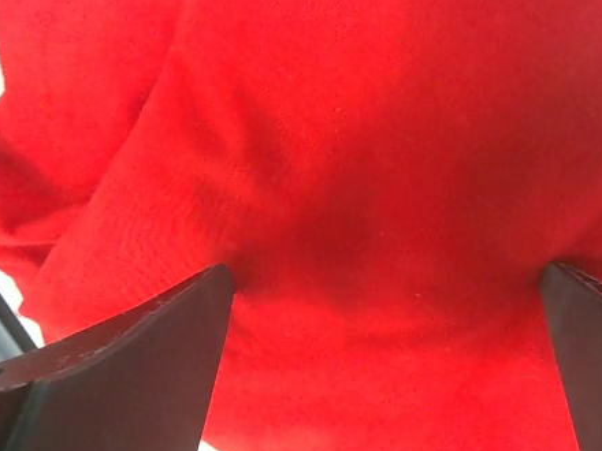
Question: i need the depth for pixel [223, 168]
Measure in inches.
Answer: Maybe 5.6 inches.

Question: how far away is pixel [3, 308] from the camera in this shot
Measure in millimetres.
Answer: Looks like 235 millimetres.

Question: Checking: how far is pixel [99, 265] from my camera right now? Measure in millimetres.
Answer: It's about 166 millimetres away.

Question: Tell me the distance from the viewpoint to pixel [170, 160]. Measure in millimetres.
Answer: 145 millimetres.

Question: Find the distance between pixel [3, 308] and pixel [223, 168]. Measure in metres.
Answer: That's roughly 0.149 metres.

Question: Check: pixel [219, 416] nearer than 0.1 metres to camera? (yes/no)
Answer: no

